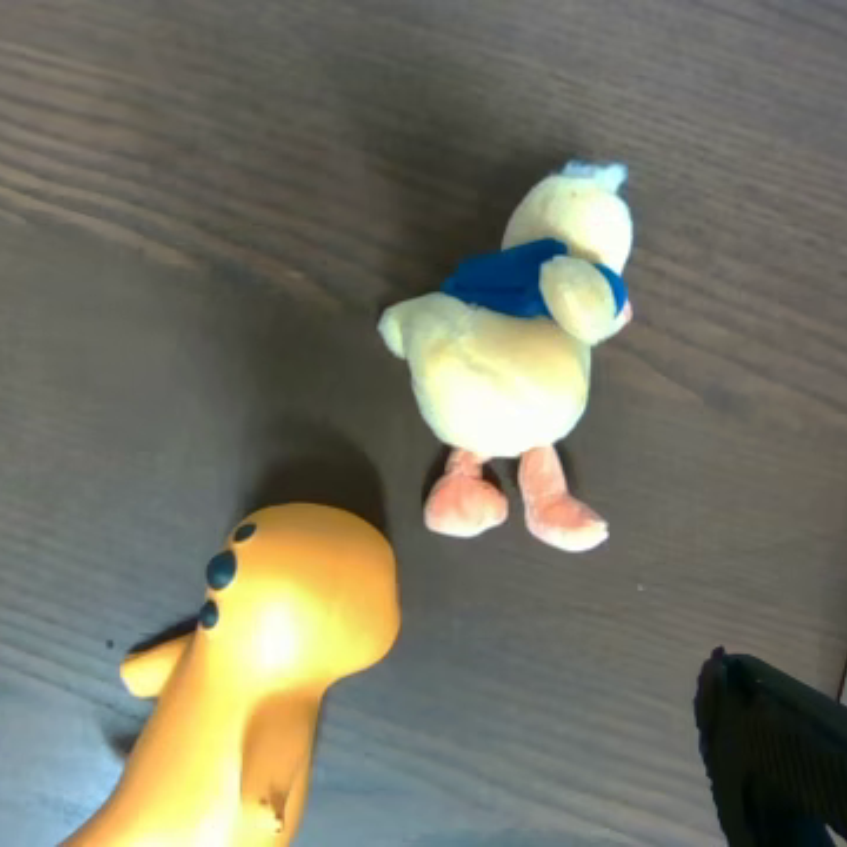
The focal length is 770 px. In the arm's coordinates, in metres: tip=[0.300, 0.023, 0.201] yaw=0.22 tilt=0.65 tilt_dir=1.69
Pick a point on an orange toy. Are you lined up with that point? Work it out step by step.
Orange toy: pixel (297, 624)
Where the gripper would land, going straight down: (291, 618)
Offset right in the picture ≈ 0.002 m
Offset up in the picture ≈ -0.003 m
Picture right, in the arm's axes = (cos(yaw), sin(yaw)) = (cos(0.22), sin(0.22)) = (0.976, 0.218)
Picture up, in the arm's axes = (-sin(yaw), cos(yaw)) = (-0.218, 0.976)
Move = offset right × picture right + offset up × picture up = 0.002 × (0.976, 0.218) + (-0.003) × (-0.218, 0.976) = (0.003, -0.002) m
New position = tip + move = (0.300, 0.023) + (0.003, -0.002) = (0.303, 0.021) m
Distance to move = √(0.003² + (-0.002)²) = 0.004 m
Lined up (within 0.02 m)? 0.004 < 0.02, so yes
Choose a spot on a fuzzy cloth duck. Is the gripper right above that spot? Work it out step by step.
Fuzzy cloth duck: pixel (497, 337)
Where the gripper would land, going straight down: (291, 618)
Offset right in the picture ≈ 0.068 m
Offset up in the picture ≈ 0.093 m
Picture right, in the arm's axes = (cos(yaw), sin(yaw)) = (cos(0.22), sin(0.22)) = (0.976, 0.218)
Picture up, in the arm's axes = (-sin(yaw), cos(yaw)) = (-0.218, 0.976)
Move = offset right × picture right + offset up × picture up = 0.068 × (0.976, 0.218) + 0.093 × (-0.218, 0.976) = (0.046, 0.106) m
New position = tip + move = (0.300, 0.023) + (0.046, 0.106) = (0.346, 0.129) m
Distance to move = √(0.046² + 0.106²) = 0.116 m
Lined up (within 0.02 m)? 0.116 ≥ 0.02, so no
